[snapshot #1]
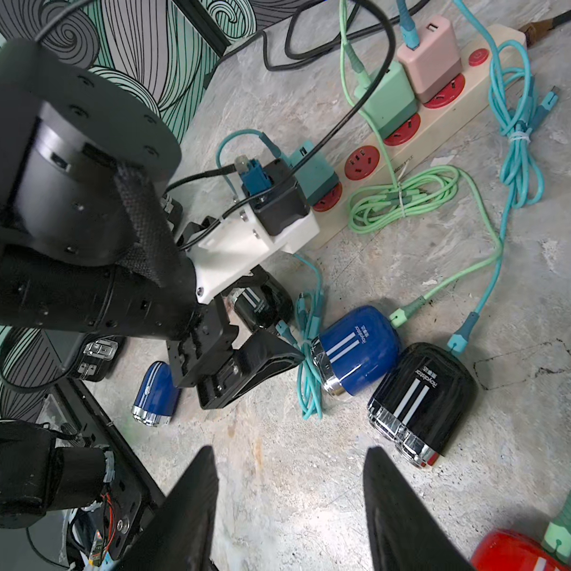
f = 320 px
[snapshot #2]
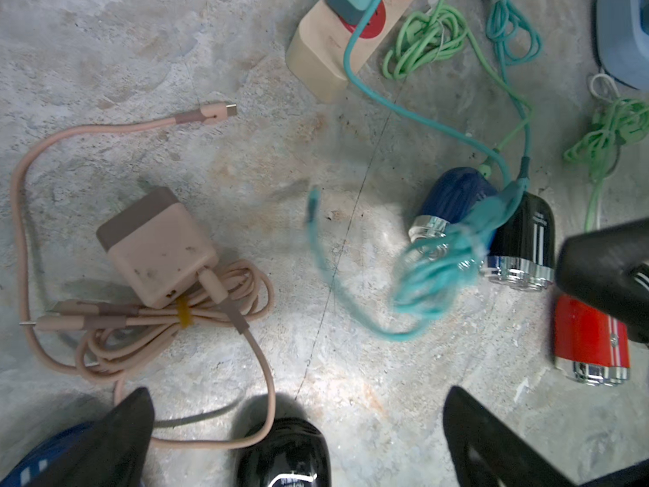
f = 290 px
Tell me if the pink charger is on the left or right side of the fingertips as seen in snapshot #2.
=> left
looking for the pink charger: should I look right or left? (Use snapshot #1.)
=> right
